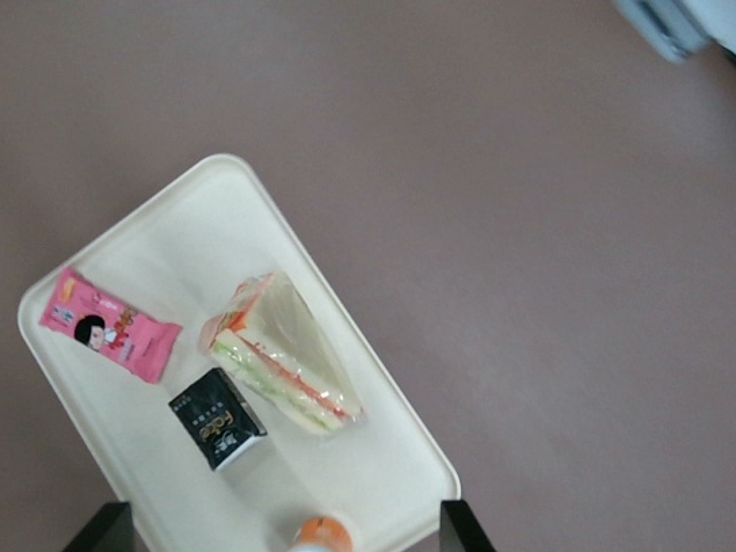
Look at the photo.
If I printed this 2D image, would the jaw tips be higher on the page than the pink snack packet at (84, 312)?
No.

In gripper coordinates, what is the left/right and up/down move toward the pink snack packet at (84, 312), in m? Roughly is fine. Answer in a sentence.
The in-plane displacement from the gripper axis to the pink snack packet at (84, 312) amounts to 0.20 m to the left and 0.03 m up.

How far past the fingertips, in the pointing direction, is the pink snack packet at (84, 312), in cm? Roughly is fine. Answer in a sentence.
To be level with the pink snack packet at (84, 312), the gripper must still advance 30 cm.

